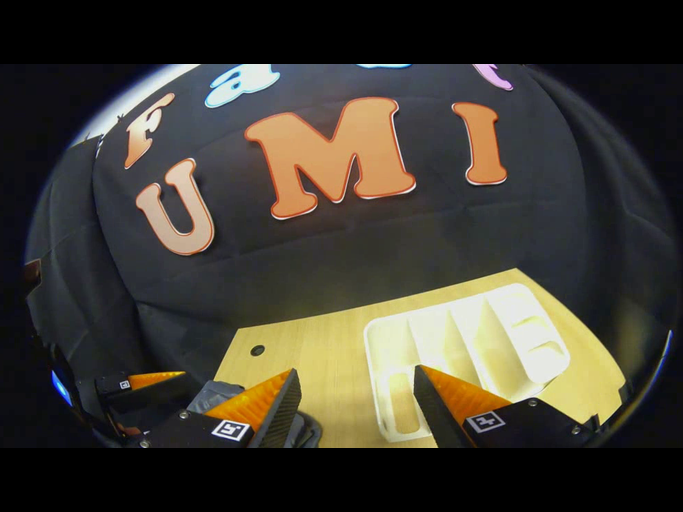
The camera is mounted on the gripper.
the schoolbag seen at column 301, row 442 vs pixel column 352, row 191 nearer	schoolbag seen at column 301, row 442
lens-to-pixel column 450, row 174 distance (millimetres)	490
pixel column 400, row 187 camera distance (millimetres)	511
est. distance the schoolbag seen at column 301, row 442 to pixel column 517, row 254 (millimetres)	898
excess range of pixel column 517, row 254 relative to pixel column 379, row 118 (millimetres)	207
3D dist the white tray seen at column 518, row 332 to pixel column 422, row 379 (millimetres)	294
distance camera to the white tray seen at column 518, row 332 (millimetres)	272
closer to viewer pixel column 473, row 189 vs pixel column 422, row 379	pixel column 422, row 379
